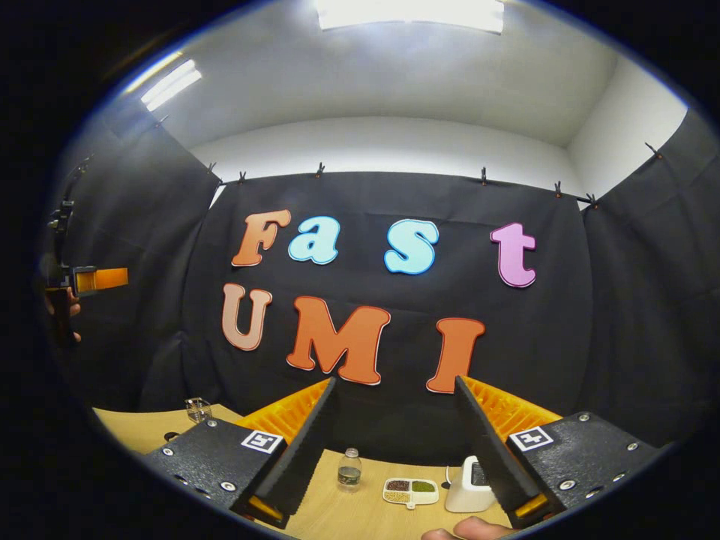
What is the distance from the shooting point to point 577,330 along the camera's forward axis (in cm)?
50.1

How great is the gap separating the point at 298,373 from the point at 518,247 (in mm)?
872

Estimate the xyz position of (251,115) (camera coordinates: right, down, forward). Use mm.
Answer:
(-1350, -2018, 2013)

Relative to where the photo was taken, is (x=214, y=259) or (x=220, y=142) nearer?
(x=214, y=259)

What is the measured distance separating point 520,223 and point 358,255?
571mm

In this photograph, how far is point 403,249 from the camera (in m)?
0.737

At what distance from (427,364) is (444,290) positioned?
253 millimetres

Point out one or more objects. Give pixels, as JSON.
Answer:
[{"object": "white appliance", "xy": [468, 486]}, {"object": "table", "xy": [138, 424]}, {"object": "white compartment dish", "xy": [409, 492]}, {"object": "small clear bottle", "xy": [348, 468]}, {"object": "small clear glass", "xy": [198, 409]}]

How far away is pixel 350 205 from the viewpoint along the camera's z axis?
86.6cm

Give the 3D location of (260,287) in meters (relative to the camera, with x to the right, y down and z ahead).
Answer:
(-0.383, 0.073, 0.861)

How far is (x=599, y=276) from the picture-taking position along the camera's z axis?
50.7cm

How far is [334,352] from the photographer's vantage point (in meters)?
0.689

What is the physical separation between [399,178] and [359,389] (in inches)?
33.69

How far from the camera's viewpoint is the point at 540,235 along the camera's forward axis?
635 mm

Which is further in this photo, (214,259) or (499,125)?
(499,125)

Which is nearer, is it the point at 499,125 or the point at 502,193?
the point at 502,193

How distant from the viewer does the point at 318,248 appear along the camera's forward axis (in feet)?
2.710

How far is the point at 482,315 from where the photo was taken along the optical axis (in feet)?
2.013
